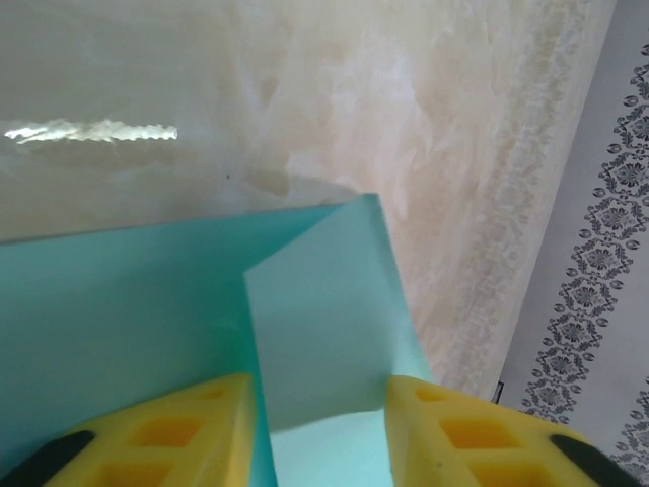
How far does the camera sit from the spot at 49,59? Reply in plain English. From the viewpoint of this photo, the spot at 49,59 is 4.9 cm away.
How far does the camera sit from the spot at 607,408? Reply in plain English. From the viewpoint of this photo, the spot at 607,408 is 60.6 cm away.
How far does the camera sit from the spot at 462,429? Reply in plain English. From the viewpoint of this photo, the spot at 462,429 is 7.1 cm away.
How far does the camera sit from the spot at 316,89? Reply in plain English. From the viewpoint of this photo, the spot at 316,89 is 8.9 cm away.
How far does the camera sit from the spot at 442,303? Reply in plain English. From the viewpoint of this photo, the spot at 442,303 is 22.5 cm away.
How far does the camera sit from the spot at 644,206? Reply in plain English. From the viewpoint of this photo, the spot at 644,206 is 51.8 cm away.
